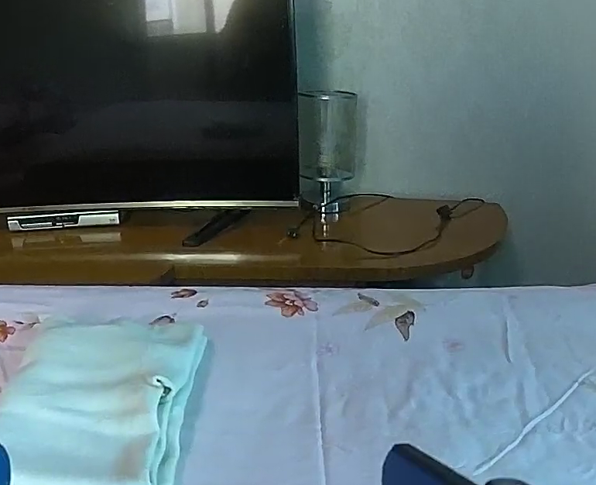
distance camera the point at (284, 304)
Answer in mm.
About 766 mm.

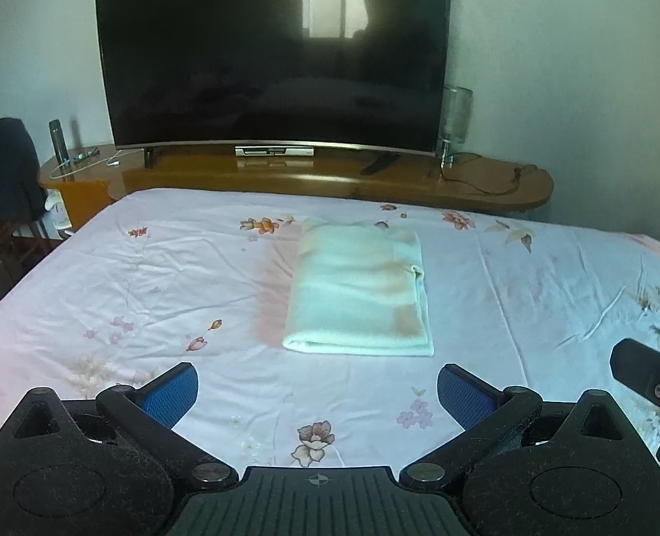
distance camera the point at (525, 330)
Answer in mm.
About 484 mm.

